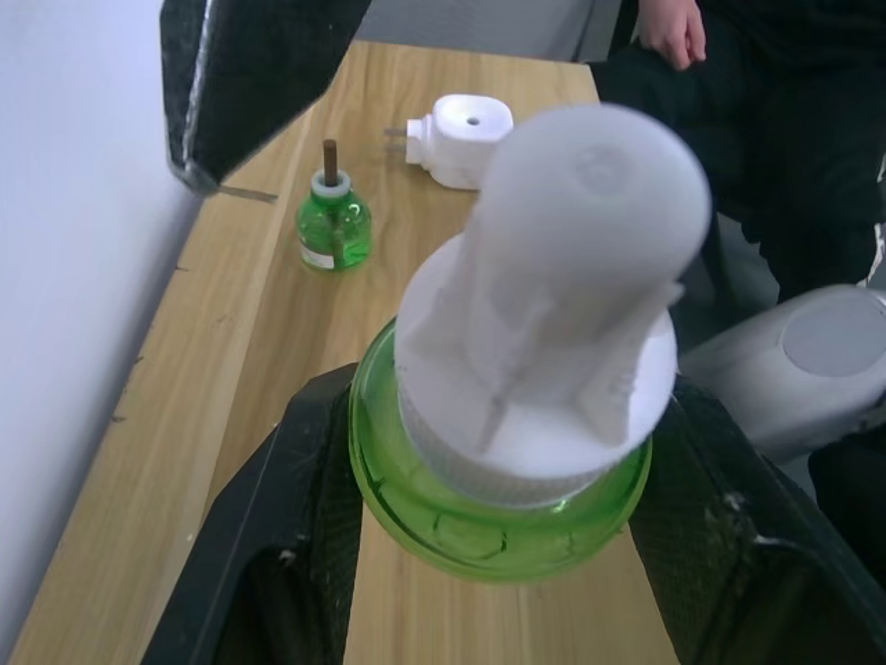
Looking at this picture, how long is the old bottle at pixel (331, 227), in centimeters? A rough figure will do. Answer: 7 centimetres
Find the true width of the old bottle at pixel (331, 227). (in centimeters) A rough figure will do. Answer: 4 centimetres
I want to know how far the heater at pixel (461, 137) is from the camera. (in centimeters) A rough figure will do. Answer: 35 centimetres
